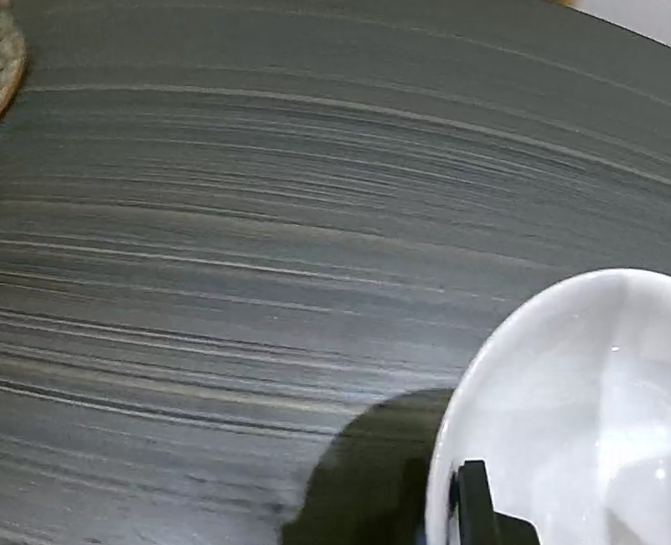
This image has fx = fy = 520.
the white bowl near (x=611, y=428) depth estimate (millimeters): 135
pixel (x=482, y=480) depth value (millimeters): 101
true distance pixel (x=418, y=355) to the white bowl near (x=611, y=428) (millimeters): 100
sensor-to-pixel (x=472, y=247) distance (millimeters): 245
